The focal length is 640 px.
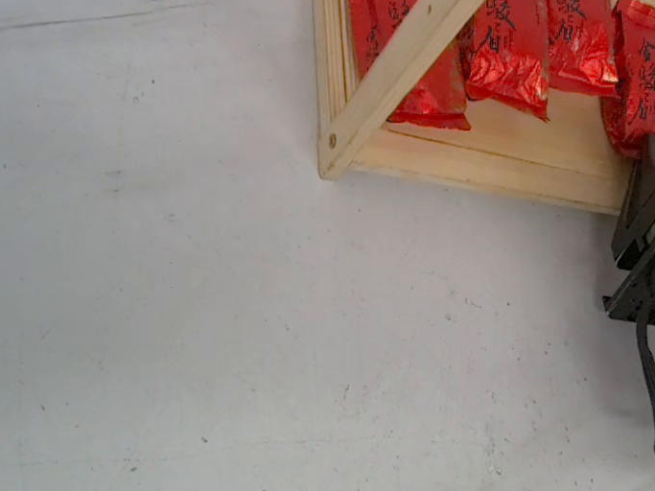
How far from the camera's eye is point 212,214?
305 millimetres

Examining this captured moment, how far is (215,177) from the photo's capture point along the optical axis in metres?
0.312

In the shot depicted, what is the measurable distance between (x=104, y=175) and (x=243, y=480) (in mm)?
133

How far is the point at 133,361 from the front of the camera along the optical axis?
27.1 cm

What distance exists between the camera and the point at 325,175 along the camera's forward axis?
33.1 cm

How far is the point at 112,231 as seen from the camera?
285 millimetres

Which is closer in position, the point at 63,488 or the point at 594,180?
the point at 63,488

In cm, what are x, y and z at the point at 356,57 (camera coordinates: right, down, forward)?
(1.8, -8.6, 33.2)

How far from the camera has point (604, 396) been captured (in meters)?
0.361

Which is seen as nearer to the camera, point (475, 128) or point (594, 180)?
point (475, 128)

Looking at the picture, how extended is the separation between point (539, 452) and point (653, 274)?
0.107 m

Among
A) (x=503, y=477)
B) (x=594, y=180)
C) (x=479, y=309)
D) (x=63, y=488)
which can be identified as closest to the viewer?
(x=63, y=488)

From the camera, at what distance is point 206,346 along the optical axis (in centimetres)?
28.4

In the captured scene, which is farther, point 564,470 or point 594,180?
point 594,180

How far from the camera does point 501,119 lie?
1.215 feet

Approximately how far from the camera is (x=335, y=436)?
0.291m

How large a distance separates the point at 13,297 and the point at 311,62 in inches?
7.05

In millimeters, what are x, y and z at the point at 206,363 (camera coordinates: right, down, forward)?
(-48, 48, 281)

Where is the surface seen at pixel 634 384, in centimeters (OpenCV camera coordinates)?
(19.3, 8.1, 37.4)

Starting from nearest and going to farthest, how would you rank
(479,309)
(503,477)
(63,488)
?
1. (63,488)
2. (503,477)
3. (479,309)

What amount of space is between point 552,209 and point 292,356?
197 millimetres

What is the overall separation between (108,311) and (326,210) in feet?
0.362

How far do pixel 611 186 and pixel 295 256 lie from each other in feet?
0.692
